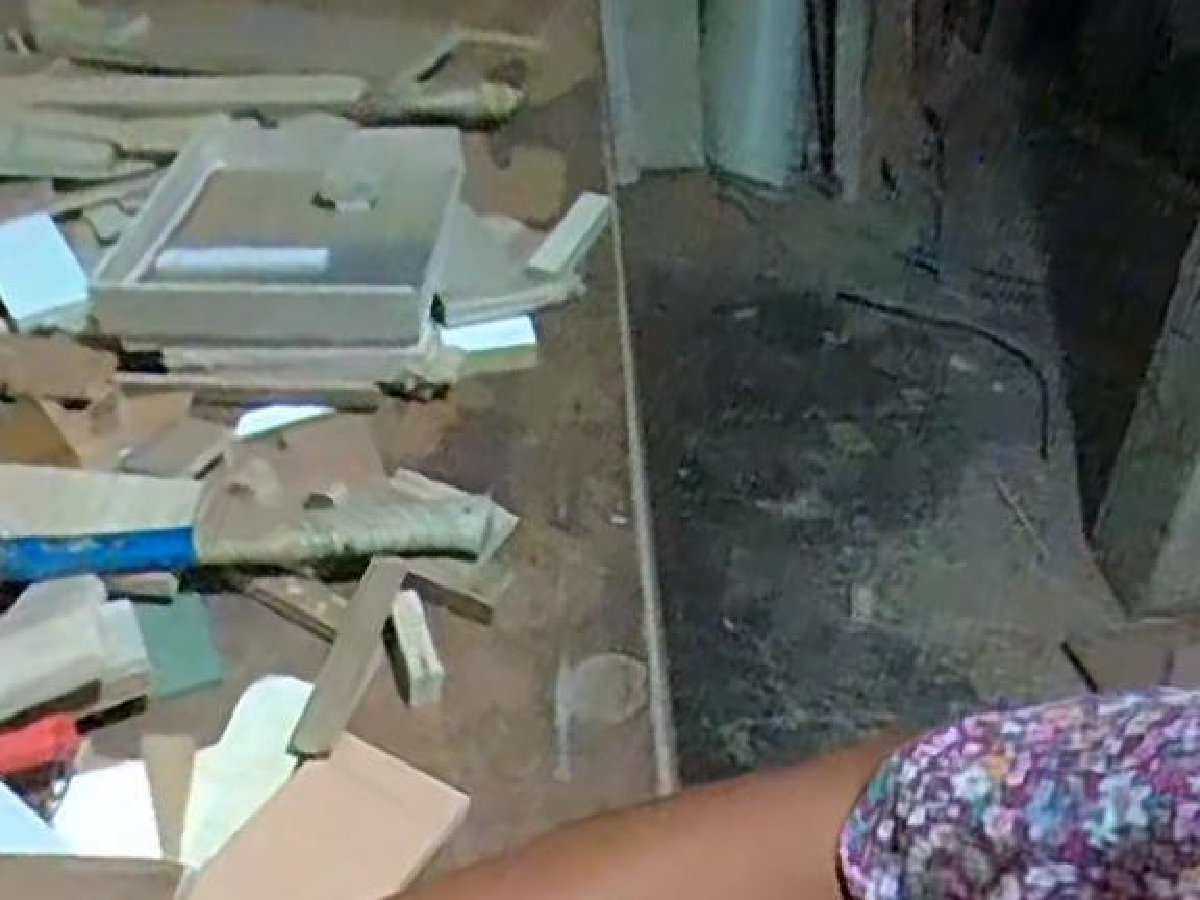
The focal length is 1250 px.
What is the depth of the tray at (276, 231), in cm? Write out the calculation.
Endpoints: (97, 265), (437, 262)
Actual size ≈ 23.4 cm
Size in pixels = √((437 - 97)² + (265 - 262)²) = 340 px
Depth = focal length × actual size / size in pixels = 1250 × 23.4 / 340 = 86.0 cm
